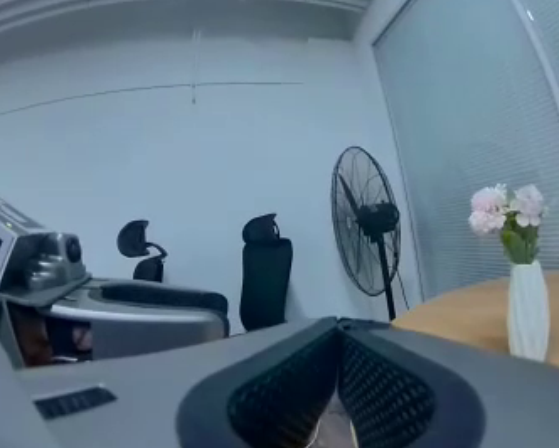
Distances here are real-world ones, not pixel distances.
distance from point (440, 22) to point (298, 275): 1.81 m
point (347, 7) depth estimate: 1.57 m
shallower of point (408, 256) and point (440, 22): point (440, 22)
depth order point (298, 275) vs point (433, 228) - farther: point (298, 275)
